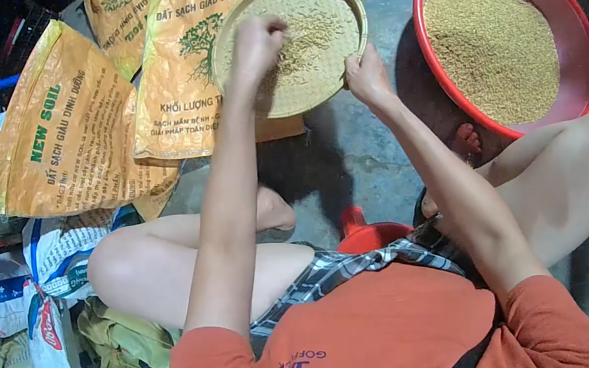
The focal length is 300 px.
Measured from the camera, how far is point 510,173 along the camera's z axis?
318 millimetres

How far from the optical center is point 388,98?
0.35 m

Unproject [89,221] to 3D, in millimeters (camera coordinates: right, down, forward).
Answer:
(-513, 85, 615)

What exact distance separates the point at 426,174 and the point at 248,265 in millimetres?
237

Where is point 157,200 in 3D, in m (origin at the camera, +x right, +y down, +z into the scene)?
(-0.352, 0.038, 0.717)

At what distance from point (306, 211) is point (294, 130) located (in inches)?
7.19

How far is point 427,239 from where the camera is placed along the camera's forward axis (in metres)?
0.39

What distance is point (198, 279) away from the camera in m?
0.30

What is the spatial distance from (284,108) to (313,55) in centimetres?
9.4

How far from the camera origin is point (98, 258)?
0.30 meters

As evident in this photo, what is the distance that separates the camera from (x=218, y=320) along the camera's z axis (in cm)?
25.0

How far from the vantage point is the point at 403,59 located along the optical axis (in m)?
0.62

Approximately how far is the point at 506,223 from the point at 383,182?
0.38 metres

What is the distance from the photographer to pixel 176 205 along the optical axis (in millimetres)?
752

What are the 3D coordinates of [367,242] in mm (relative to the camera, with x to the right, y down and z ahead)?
(125, 101, 501)

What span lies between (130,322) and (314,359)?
75.1 centimetres

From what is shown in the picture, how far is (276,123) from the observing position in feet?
2.16
